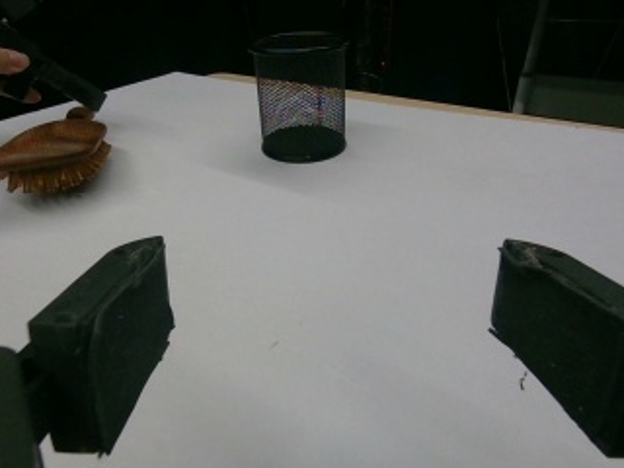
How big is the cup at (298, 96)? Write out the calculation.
Actual size ≈ 12.4 cm
Edges: (298, 32), (298, 160)
Apparent size = 160 − 32 = 128 px
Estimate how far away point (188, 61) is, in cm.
167.2
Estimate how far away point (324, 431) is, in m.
0.170
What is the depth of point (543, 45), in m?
1.400
